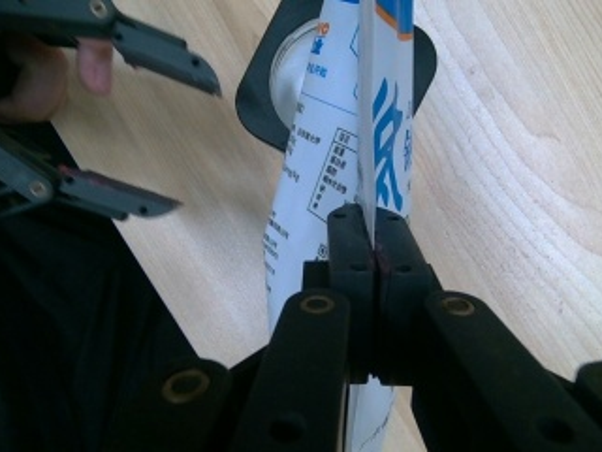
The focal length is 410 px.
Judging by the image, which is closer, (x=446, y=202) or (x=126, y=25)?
(x=126, y=25)

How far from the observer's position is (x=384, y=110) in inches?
3.71

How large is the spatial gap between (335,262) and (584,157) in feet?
0.788

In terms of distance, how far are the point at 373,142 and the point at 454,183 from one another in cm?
17.5

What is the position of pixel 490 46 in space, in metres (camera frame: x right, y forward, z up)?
(0.117, 0.244, 0.111)

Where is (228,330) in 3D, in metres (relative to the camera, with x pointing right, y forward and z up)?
(-0.046, 0.268, -0.067)

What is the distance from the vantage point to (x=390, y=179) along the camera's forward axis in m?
0.101

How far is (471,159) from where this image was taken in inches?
9.78

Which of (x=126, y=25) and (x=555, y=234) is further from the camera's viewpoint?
(x=555, y=234)

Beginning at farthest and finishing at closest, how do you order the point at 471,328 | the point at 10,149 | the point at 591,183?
the point at 591,183, the point at 10,149, the point at 471,328

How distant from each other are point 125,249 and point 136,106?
0.112 meters

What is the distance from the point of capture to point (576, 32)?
0.239 meters

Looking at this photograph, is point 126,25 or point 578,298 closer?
point 126,25

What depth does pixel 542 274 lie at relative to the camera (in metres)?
0.248

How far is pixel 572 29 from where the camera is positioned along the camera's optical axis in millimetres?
239

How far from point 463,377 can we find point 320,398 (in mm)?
20

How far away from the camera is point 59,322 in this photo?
310 mm

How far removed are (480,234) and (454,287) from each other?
0.122ft

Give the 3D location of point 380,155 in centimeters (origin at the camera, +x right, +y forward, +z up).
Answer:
(1.9, 9.6, 1.7)

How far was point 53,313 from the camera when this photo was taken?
1.016 ft

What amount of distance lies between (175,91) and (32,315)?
192 mm

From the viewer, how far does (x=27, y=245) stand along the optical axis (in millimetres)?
308

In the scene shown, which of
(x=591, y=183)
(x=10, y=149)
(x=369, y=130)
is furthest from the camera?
(x=591, y=183)
